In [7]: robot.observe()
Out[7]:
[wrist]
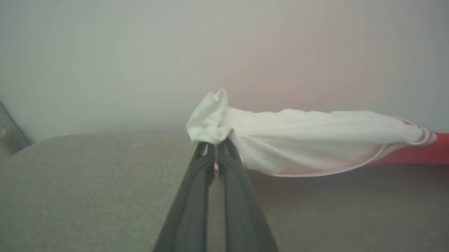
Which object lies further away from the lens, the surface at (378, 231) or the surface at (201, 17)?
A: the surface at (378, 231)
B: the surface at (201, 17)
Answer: B: the surface at (201, 17)
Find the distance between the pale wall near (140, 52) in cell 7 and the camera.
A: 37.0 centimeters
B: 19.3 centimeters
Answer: A: 37.0 centimeters
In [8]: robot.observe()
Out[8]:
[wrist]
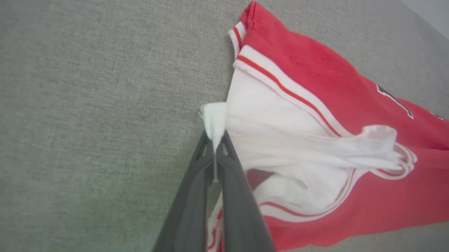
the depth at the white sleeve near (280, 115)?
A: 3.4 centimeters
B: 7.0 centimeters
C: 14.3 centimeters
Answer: C: 14.3 centimeters
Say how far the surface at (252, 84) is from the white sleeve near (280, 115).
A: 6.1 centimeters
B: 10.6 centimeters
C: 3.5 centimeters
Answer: C: 3.5 centimeters
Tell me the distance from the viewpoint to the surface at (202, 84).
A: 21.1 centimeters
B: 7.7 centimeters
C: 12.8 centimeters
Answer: C: 12.8 centimeters
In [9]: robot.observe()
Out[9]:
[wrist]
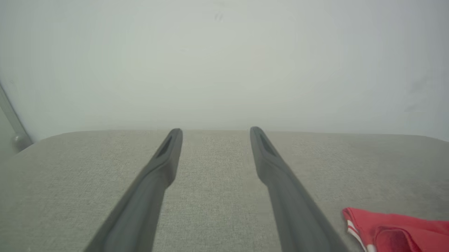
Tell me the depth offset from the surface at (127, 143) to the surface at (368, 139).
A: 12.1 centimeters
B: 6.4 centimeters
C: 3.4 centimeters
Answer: B: 6.4 centimeters
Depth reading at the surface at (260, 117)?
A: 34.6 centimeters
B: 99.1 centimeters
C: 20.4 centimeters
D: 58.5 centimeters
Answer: D: 58.5 centimeters
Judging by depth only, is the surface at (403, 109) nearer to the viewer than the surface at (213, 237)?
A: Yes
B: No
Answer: B: No
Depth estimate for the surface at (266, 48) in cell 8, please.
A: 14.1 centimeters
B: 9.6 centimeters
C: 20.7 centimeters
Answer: A: 14.1 centimeters
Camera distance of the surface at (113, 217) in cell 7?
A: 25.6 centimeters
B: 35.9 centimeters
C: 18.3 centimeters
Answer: C: 18.3 centimeters
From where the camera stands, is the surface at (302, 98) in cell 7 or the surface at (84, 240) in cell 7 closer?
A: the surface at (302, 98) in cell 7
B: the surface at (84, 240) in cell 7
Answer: B: the surface at (84, 240) in cell 7
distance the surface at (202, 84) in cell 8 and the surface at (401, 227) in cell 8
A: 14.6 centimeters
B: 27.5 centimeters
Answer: B: 27.5 centimeters
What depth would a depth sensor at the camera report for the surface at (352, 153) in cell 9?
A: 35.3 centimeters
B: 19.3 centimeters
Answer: A: 35.3 centimeters
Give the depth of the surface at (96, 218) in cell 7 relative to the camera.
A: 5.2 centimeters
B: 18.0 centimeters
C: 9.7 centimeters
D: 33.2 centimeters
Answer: B: 18.0 centimeters
